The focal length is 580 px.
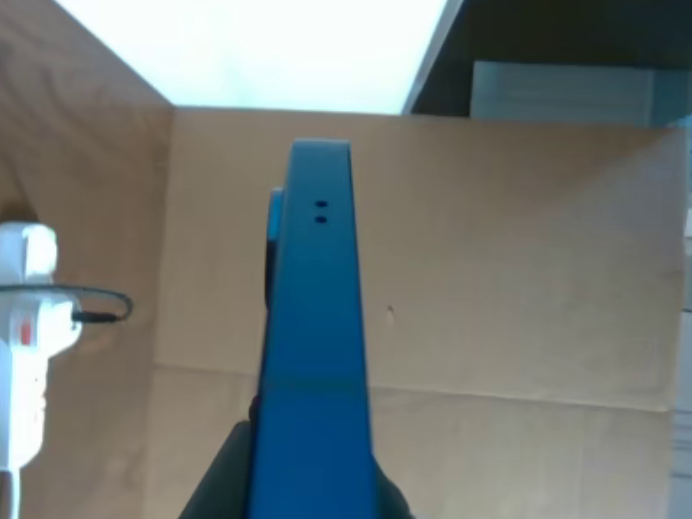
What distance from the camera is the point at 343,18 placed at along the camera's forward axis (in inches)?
20.70

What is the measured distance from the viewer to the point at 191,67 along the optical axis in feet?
2.272

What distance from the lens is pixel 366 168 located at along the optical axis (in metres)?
0.854

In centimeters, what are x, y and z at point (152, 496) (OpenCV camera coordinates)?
(-30.3, 37.2, 87.9)

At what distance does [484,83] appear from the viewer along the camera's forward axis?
2.926 ft

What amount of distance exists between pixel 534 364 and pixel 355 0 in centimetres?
57.6

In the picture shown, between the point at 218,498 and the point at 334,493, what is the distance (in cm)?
1.4

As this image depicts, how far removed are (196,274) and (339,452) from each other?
82.6cm

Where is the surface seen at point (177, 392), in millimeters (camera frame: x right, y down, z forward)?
(-262, 206, 873)

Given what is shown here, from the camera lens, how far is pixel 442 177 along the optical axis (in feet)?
2.785

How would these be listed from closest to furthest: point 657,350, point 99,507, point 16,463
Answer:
point 16,463 < point 99,507 < point 657,350

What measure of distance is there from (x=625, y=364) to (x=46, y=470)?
0.753m

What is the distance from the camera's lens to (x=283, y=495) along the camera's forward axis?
6.6 centimetres

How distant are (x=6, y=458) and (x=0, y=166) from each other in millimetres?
238

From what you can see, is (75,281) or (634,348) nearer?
(75,281)

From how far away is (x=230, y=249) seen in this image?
0.863 meters

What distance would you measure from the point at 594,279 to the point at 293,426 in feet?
2.777

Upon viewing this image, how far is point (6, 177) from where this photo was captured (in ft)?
1.473

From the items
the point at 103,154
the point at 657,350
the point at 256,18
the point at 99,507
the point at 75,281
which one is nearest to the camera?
the point at 256,18

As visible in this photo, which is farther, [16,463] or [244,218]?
[244,218]

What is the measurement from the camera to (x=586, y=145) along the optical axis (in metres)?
0.843

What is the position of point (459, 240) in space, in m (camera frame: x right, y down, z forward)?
(0.163, -0.027, 0.848)
